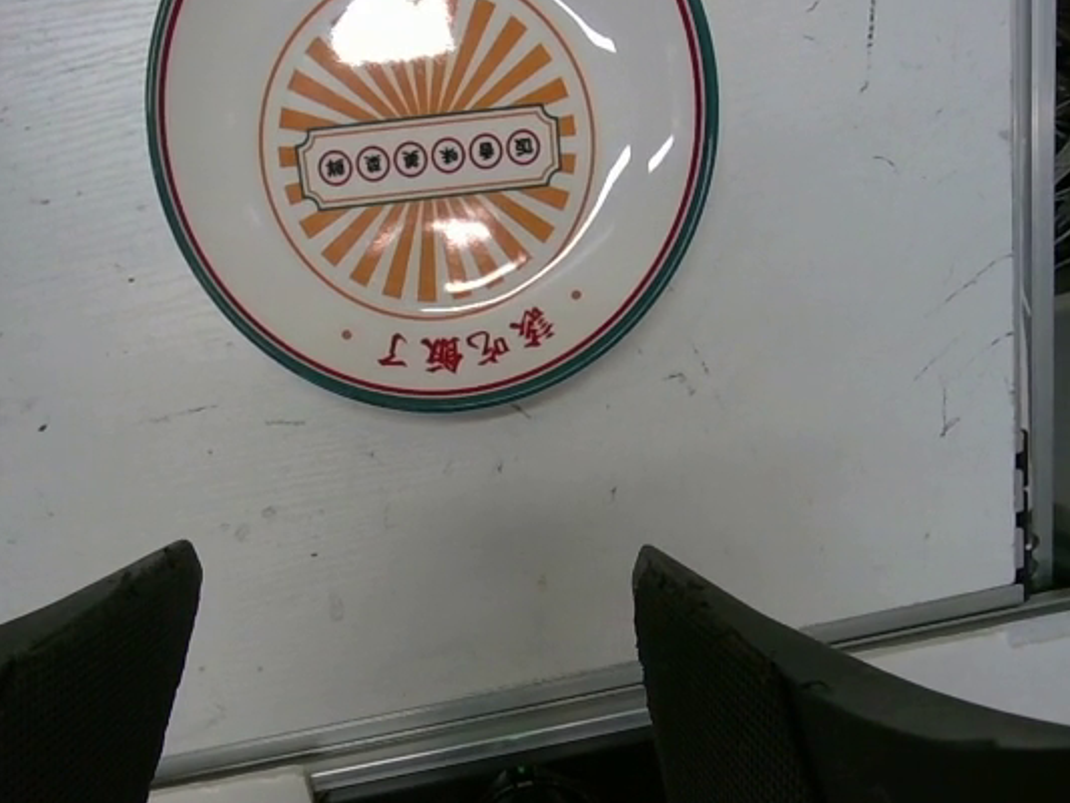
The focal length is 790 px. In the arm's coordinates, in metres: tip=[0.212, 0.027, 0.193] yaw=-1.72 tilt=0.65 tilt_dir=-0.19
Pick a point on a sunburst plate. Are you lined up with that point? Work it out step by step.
Sunburst plate: at (432, 183)
Where the gripper would land if lowered vertically: (416, 410)
Error right in the picture ~ 0.006 m
Error up in the picture ~ 0.089 m
Picture right, in the arm's axes = (cos(yaw), sin(yaw)) = (cos(-1.72), sin(-1.72)) = (-0.149, -0.989)
Picture up, in the arm's axes = (-sin(yaw), cos(yaw)) = (0.989, -0.149)
Move = error right * picture right + error up * picture up = 0.006 * (-0.149, -0.989) + 0.089 * (0.989, -0.149) = (0.087, -0.019) m
New position = tip + move = (0.212, 0.027) + (0.087, -0.019) = (0.299, 0.008) m
Distance to move = sqrt(0.087**2 + (-0.019)**2) = 0.089 m
Lined up (within 0.02 m)? 0.089 >= 0.02, so no
